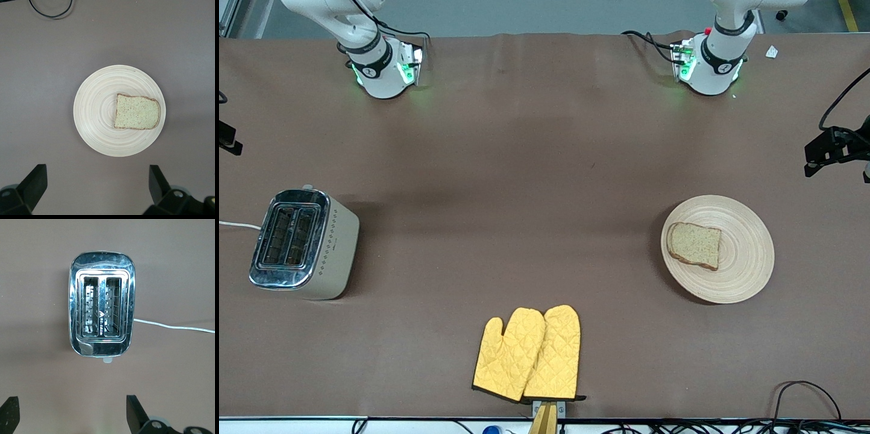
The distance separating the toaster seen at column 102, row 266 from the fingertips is 0.322m.
